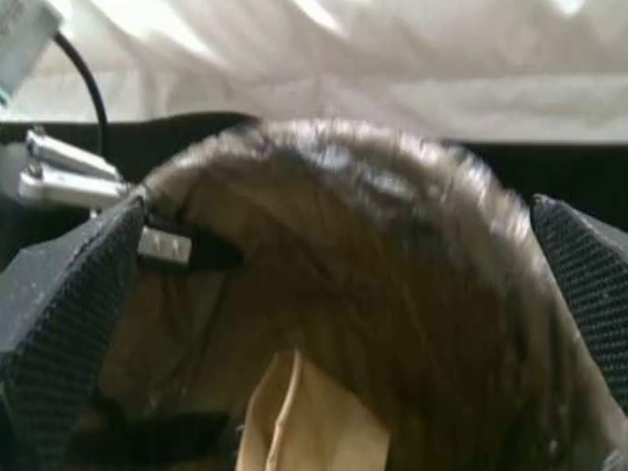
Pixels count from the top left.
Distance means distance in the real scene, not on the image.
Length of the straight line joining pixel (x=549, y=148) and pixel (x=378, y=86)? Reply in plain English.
A straight line from pixel (x=549, y=148) to pixel (x=378, y=86) would be 12.7 centimeters long.

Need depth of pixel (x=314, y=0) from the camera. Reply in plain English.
Pixel (x=314, y=0) is at a depth of 31.2 centimeters.

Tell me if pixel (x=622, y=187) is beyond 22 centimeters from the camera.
yes

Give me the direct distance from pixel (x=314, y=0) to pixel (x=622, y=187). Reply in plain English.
Straight-line distance, pixel (x=314, y=0) to pixel (x=622, y=187): 24.3 centimeters.

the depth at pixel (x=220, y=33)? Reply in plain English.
Pixel (x=220, y=33) appears at a camera distance of 34.1 centimeters.

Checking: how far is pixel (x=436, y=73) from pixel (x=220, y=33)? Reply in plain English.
In the real scene, pixel (x=436, y=73) and pixel (x=220, y=33) are separated by 16.7 centimeters, point to point.

